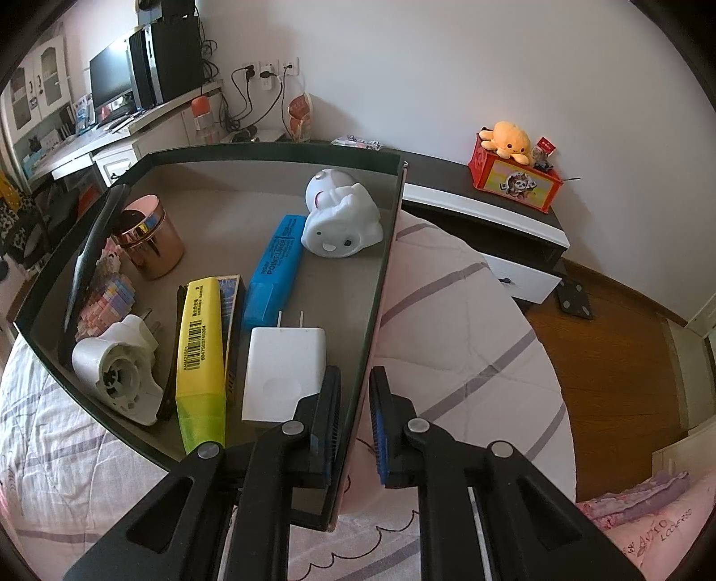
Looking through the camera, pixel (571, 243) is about 107.9 cm away.
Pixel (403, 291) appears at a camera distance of 17.9 cm.
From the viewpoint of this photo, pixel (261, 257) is 17.4 cm away.
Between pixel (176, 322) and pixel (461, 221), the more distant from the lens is pixel (461, 221).
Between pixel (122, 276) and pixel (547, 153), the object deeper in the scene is pixel (547, 153).
